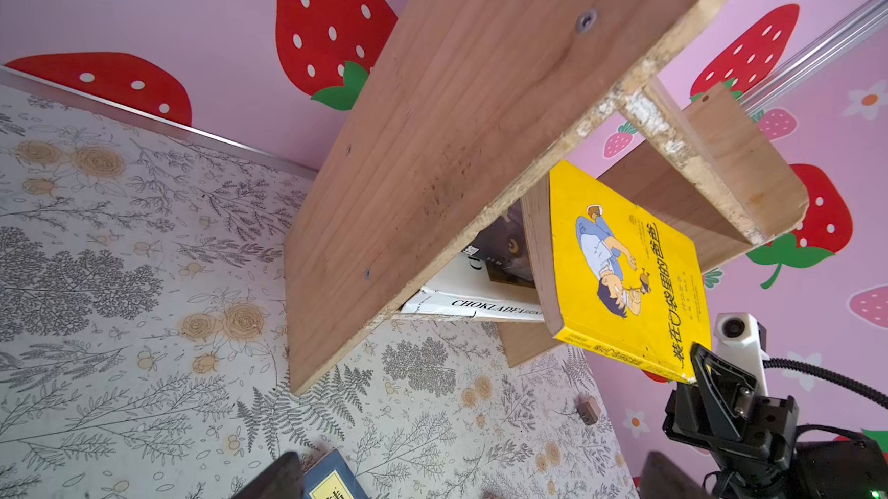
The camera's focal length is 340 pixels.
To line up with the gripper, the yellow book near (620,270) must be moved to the left in this image.
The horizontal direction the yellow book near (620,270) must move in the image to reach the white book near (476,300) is left.
